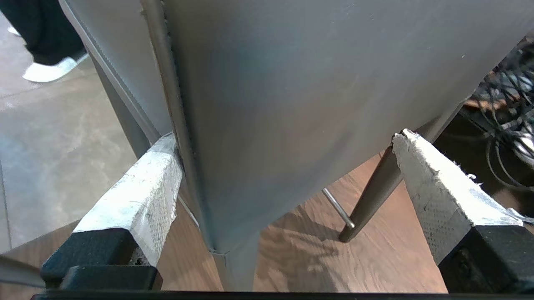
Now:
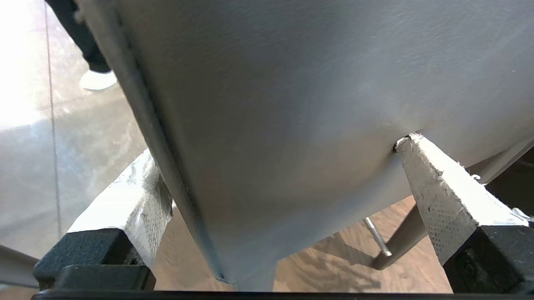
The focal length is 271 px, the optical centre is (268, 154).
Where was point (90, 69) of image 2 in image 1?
[35, 61]
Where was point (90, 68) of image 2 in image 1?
[34, 60]
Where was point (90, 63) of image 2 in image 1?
[35, 54]
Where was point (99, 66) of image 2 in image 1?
[45, 58]
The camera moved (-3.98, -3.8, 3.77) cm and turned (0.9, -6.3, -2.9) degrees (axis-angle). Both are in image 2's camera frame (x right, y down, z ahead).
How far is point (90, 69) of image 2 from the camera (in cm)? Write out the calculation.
In image 1: (35, 61)
Lens distortion: small
With the camera's turn undone = (35, 61) rotated by (-0.9, 6.3, 2.9) degrees = (88, 63)
Disparity in y = 63 − 69 = -6 px, too small to triangulate
Depth ≈ 110.7 cm
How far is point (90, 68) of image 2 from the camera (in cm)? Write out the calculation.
In image 1: (34, 60)
Lens distortion: small
With the camera's turn undone = (34, 60) rotated by (-0.9, 6.3, 2.9) degrees = (87, 62)
Disparity in y = 62 − 68 = -6 px, too small to triangulate
Depth ≈ 110.7 cm
